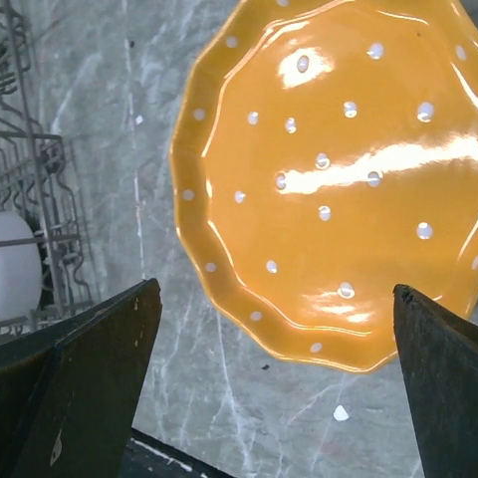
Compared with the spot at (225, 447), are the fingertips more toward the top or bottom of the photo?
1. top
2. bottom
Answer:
1. top
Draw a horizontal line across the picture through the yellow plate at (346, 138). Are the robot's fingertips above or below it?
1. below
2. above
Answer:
1. below
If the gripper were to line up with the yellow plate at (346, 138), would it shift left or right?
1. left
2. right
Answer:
2. right
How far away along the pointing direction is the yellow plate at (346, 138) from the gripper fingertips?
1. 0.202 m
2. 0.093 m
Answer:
2. 0.093 m
